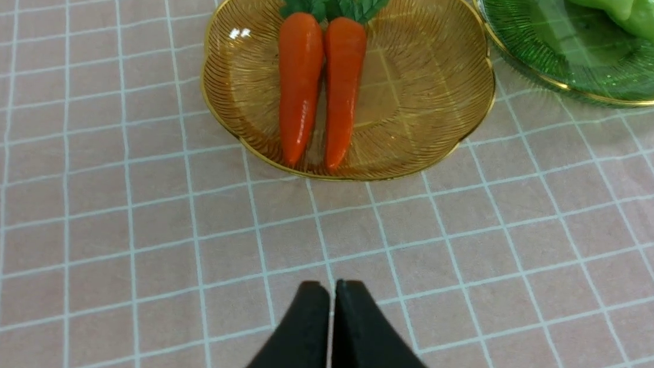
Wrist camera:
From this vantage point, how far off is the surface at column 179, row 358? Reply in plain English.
Approximately 14.6 inches.
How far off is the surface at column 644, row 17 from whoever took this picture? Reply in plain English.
About 19.5 inches from the camera.
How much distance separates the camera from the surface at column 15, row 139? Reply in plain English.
The depth is 17.7 inches.
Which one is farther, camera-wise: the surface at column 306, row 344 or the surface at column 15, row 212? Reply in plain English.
Probably the surface at column 15, row 212.
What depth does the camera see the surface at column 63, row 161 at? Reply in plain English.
The camera is 17.4 inches from the surface at column 63, row 161.
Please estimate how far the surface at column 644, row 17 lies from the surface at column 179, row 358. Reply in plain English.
They're about 19.6 inches apart.
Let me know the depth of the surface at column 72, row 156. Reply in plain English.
About 17.5 inches.
